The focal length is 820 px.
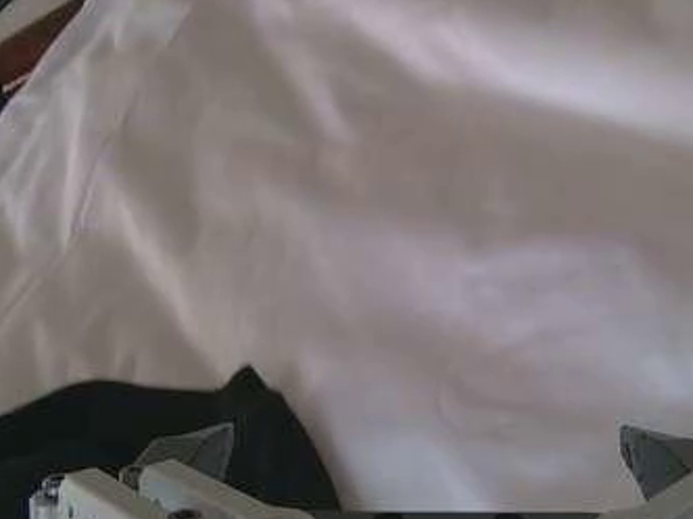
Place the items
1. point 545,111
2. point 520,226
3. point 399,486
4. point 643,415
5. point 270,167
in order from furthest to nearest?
point 270,167 > point 545,111 > point 520,226 > point 399,486 > point 643,415

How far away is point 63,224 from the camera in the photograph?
609 mm

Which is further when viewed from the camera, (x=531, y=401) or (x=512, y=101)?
(x=512, y=101)

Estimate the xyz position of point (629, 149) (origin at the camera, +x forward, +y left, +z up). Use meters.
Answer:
(0.333, -0.117, 0.046)

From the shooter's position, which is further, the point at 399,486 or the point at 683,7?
the point at 683,7

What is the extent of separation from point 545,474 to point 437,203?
5.91 inches

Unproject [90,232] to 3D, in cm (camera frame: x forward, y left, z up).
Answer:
(56.9, 17.5, 1.9)

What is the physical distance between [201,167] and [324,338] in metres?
0.23

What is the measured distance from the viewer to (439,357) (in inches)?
12.40

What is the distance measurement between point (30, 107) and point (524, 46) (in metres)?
0.71

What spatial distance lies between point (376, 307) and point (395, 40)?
0.748 feet

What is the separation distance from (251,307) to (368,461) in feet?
0.40

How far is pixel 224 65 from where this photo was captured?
2.172 ft

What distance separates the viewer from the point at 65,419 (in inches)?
15.43

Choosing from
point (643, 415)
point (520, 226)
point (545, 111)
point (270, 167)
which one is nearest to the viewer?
point (643, 415)

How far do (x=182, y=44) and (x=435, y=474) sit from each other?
560 mm

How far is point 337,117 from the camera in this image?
49.2 cm

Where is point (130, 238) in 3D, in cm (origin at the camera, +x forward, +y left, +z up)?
(53.0, 13.8, 1.3)

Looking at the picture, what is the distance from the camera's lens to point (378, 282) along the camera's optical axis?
359mm

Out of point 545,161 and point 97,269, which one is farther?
point 97,269

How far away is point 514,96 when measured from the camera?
0.41 m

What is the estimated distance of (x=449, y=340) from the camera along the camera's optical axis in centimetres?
31.7

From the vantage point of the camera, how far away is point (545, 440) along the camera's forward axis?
0.880 ft
